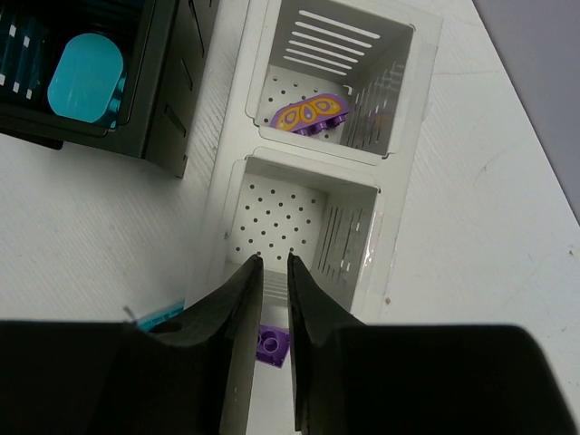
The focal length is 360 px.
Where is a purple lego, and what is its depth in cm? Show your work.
Pixel: (273, 339)
Edges: (269, 363), (276, 328)
Size in pixels = √((276 − 269)² + (363 − 328)²) = 36 px
Physical size ≈ 3.1 cm
Depth = focal length × physical size ÷ size in pixels = 360 × 3.1 ÷ 36 = 31.0 cm
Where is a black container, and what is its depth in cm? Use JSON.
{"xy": [161, 36], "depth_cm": 17.6}
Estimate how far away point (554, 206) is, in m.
0.361
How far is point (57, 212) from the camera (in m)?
0.292
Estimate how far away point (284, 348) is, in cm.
30.4
